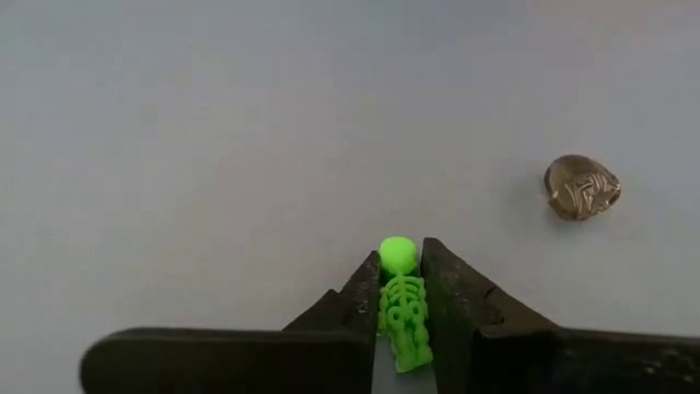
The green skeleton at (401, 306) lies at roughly 8.5 centimeters from the camera.
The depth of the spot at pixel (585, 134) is 11.2 centimeters.
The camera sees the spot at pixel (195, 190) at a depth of 11.0 centimeters.
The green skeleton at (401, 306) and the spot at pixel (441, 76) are 8.4 centimeters apart.
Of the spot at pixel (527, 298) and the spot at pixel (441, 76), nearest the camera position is the spot at pixel (527, 298).
